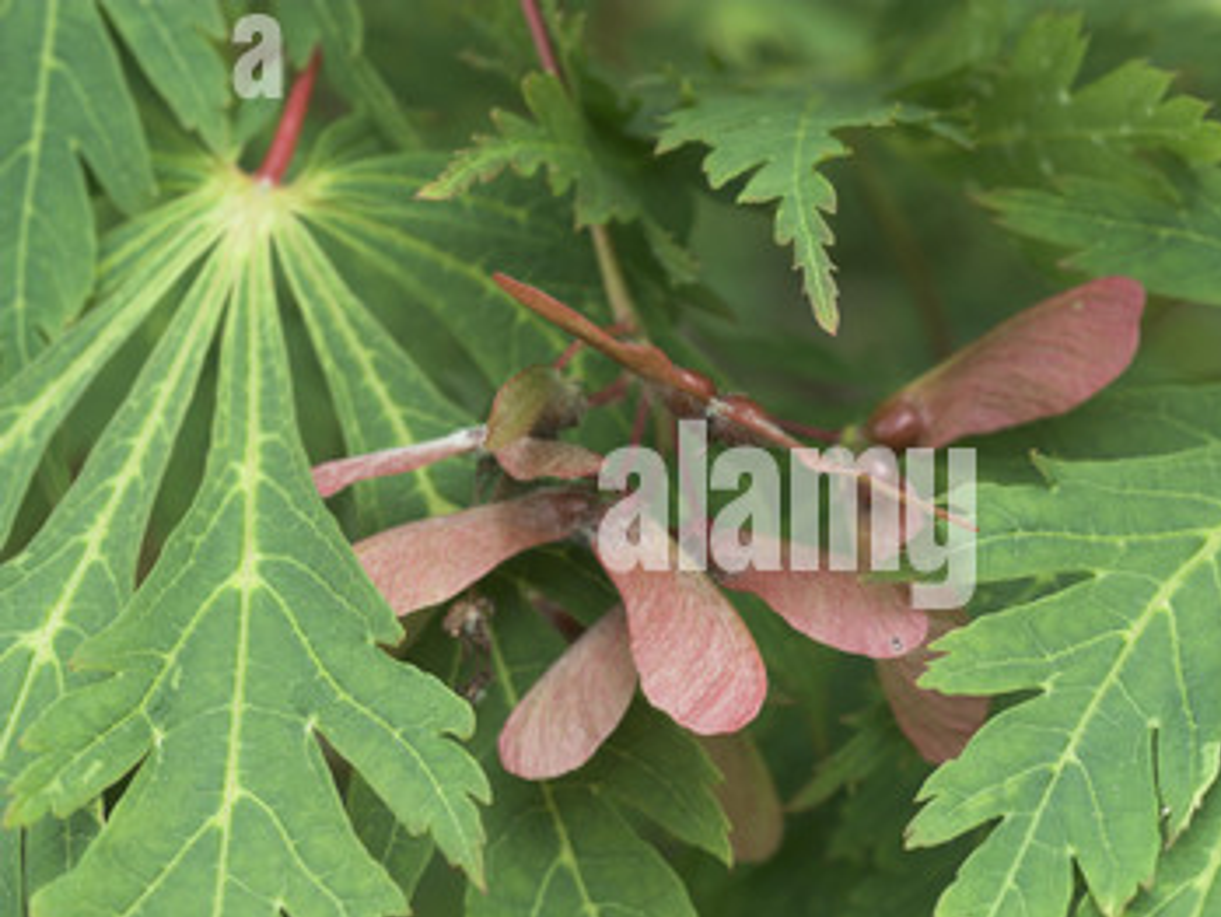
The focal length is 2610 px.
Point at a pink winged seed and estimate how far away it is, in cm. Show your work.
Position in the image: (1019, 369)
Edge pixels: (876, 439), (1142, 309)
Size in pixels = sqrt((1142 - 876)**2 + (439 - 309)**2) = 296 px
True size ~ 2.5 cm
Distance from the camera = focal length * true size / size in pixels = 2610 * 2.5 / 296 = 22.0 cm
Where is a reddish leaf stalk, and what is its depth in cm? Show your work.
Position in the image: (292, 124)
Edge pixels: (267, 183), (320, 50)
Size in pixels = sqrt((320 - 267)**2 + (183 - 50)**2) = 143 px
True size ~ 1.3 cm
Distance from the camera = focal length * true size / size in pixels = 2610 * 1.3 / 143 = 23.7 cm
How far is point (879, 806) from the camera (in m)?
0.235
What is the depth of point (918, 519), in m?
0.206
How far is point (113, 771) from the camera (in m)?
0.198
